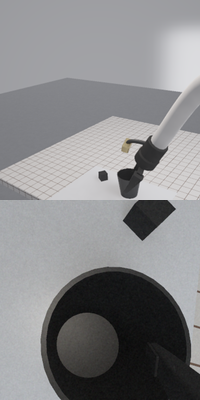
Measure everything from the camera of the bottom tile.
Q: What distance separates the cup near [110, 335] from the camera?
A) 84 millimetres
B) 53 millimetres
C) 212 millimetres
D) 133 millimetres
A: C)
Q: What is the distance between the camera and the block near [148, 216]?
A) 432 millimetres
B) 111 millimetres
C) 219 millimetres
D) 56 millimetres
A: C)
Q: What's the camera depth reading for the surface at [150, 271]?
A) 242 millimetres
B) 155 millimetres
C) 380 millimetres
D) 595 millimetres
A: A)
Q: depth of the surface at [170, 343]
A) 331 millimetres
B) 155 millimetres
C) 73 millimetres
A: B)
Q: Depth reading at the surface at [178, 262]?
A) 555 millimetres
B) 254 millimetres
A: B)
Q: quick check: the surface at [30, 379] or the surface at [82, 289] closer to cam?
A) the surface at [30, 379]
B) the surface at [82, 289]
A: B)
